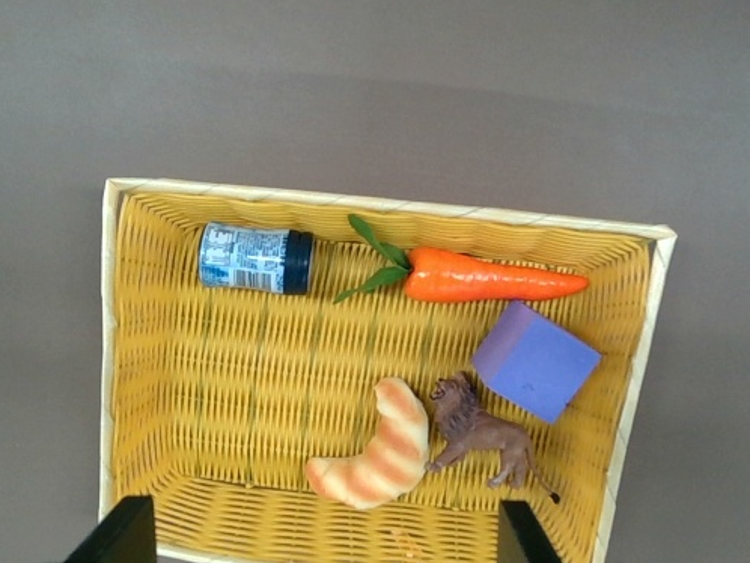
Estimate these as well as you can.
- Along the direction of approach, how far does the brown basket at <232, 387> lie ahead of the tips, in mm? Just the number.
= 312
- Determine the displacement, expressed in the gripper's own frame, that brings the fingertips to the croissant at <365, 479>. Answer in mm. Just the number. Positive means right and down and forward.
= (9, 116, 287)
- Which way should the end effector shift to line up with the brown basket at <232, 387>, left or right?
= left
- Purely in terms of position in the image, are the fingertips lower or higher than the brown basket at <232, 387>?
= Lower.
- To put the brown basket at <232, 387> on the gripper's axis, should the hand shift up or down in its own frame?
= down
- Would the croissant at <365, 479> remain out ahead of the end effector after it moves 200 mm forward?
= Yes.
